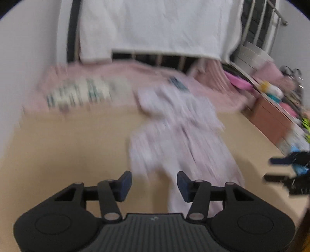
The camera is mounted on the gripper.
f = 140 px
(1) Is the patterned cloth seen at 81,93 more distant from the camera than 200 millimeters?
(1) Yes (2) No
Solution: 1
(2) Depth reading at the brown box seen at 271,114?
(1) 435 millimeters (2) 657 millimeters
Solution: 1
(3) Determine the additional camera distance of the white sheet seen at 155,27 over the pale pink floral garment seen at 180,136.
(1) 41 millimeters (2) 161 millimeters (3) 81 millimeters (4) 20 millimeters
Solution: 2
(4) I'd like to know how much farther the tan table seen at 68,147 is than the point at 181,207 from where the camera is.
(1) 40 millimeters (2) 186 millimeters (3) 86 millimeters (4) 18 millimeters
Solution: 1
